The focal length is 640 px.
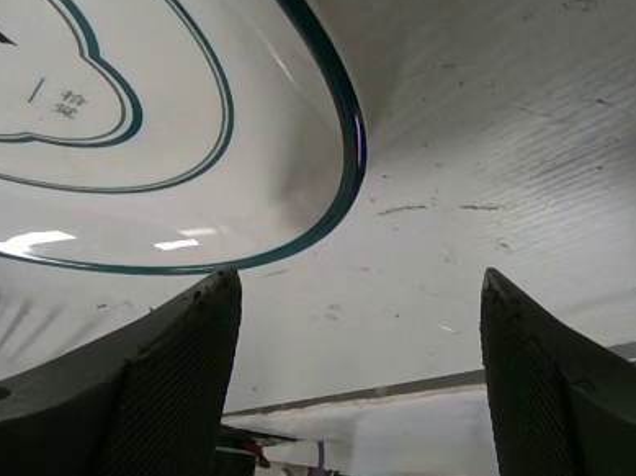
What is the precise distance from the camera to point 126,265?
0.679ft

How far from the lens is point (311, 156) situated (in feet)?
0.476

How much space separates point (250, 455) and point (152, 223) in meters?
0.623

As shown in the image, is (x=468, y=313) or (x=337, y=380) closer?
(x=468, y=313)

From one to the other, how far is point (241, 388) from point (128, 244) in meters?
0.315

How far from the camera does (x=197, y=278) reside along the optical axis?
269 millimetres

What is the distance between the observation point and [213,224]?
0.188 m

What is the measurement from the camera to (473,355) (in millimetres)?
320

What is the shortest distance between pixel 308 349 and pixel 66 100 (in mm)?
230

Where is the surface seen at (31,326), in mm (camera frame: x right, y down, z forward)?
(-167, 51, 396)

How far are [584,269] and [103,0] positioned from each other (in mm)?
160

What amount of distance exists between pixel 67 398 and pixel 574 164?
0.390 ft

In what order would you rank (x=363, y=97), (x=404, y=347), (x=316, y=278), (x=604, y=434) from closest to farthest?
(x=604, y=434), (x=363, y=97), (x=316, y=278), (x=404, y=347)

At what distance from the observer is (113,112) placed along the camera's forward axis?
0.149 m

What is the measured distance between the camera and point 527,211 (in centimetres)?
17.2

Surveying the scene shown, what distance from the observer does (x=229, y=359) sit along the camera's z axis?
145mm

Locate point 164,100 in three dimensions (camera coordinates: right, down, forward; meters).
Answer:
(-0.033, -0.030, 0.142)

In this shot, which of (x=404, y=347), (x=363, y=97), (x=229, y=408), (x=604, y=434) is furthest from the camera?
(x=229, y=408)

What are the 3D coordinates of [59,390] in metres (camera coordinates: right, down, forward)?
(-0.031, 0.019, 0.083)

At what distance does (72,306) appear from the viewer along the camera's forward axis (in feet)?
1.108

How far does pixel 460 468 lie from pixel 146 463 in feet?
2.668

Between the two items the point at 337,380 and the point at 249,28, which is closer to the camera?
the point at 249,28

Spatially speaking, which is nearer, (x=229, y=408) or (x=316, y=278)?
(x=316, y=278)
